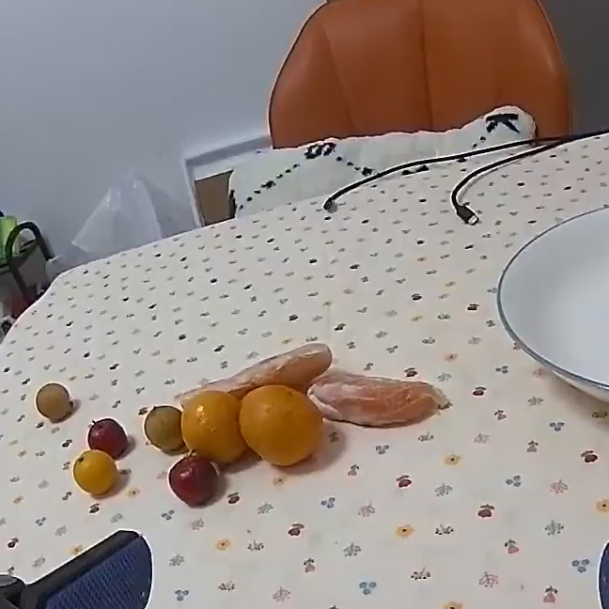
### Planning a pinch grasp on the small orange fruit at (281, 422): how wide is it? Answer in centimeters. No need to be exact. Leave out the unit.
4

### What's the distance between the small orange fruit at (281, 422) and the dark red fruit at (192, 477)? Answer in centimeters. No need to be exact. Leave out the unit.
6

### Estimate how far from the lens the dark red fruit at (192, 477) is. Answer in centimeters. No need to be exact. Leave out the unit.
35

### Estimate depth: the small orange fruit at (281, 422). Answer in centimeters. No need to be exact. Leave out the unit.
35

